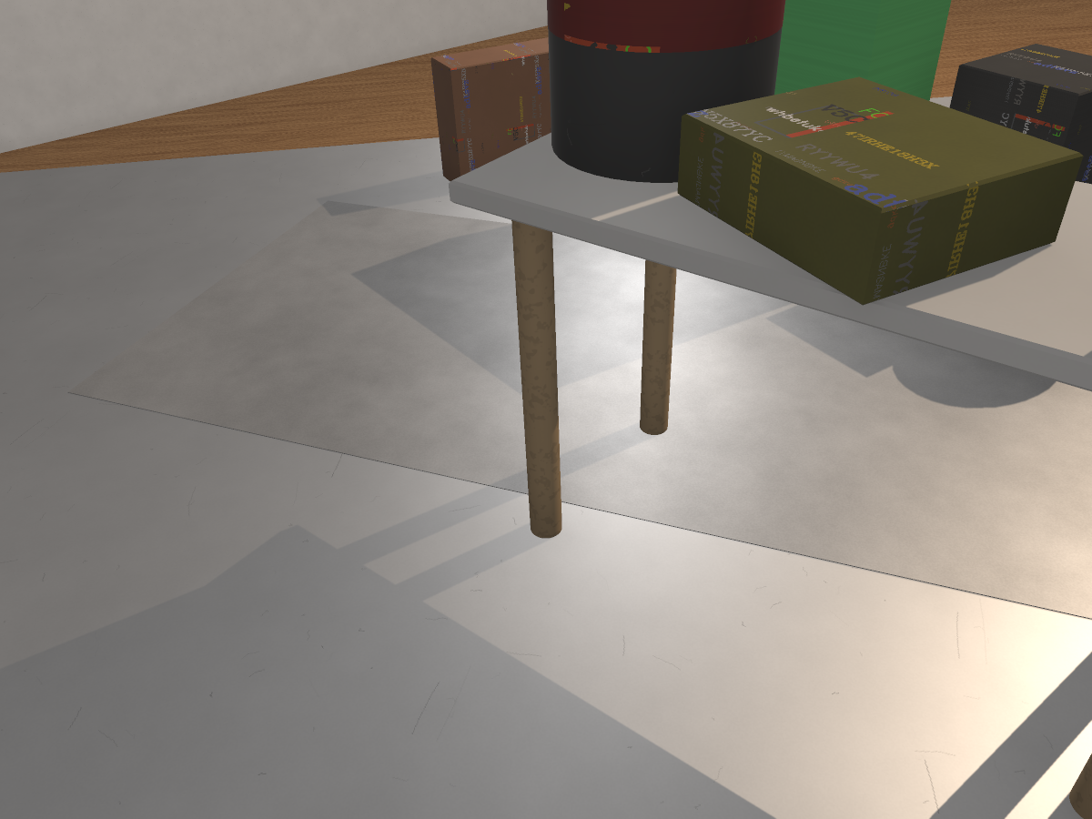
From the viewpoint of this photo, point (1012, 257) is 23.7 cm away.
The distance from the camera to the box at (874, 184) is 21.6 cm.
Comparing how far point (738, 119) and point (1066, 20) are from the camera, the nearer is point (738, 119).
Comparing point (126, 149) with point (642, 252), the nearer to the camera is point (642, 252).
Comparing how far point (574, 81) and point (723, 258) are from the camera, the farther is point (574, 81).
